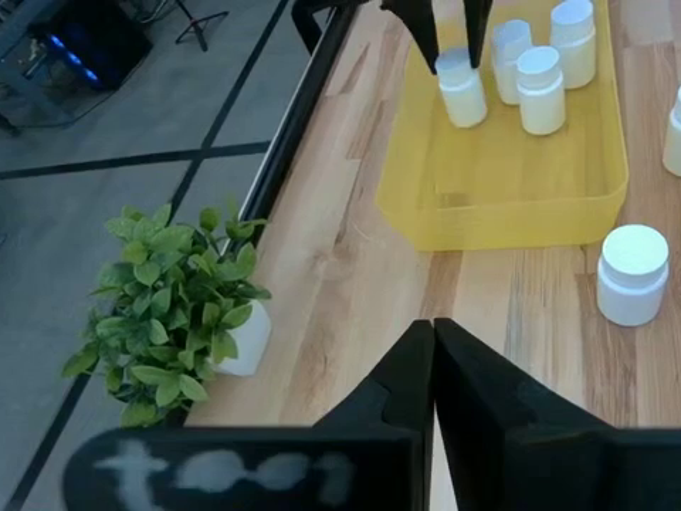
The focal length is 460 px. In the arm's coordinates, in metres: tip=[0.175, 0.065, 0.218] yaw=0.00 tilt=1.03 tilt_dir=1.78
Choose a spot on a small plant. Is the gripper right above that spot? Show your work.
Small plant: at (179, 290)
Where the gripper would land: (532, 501)
Error right in the picture ≈ -0.209 m
Error up in the picture ≈ 0.126 m
Picture right, in the arm's axes = (cos(yaw), sin(yaw)) = (cos(0.00), sin(0.00)) = (1.000, 0.000)
Picture up, in the arm's axes = (-sin(yaw), cos(yaw)) = (0.000, 1.000)
Move = error right * picture right + error up * picture up = -0.209 * (1.000, 0.000) + 0.126 * (0.000, 1.000) = (-0.209, 0.126) m
Target = tip + move = (0.175, 0.065) + (-0.209, 0.126) = (-0.034, 0.191) m
Length of the move = sqrt((-0.209)^2 + 0.126^2) = 0.244 m
Lined up (within 0.02 m)? 0.244 >= 0.02, so no
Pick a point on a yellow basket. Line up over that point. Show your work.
Yellow basket: at (491, 186)
Where the gripper would land: (532, 501)
Error right in the picture ≈ 0.010 m (measured in the arm's xy plane; from this camera angle, the point appears left of the landing spot)
Error up in the picture ≈ 0.258 m
Picture right, in the arm's axes = (cos(yaw), sin(yaw)) = (cos(0.00), sin(0.00)) = (1.000, 0.000)
Picture up, in the arm's axes = (-sin(yaw), cos(yaw)) = (0.000, 1.000)
Move = error right * picture right + error up * picture up = 0.010 * (1.000, 0.000) + 0.258 * (0.000, 1.000) = (0.010, 0.258) m
Target = tip + move = (0.175, 0.065) + (0.010, 0.258) = (0.185, 0.323) m
Length of the move = sqrt(0.010^2 + 0.258^2) = 0.258 m
Lined up before the move (within 0.02 m)? 0.258 >= 0.02, so no
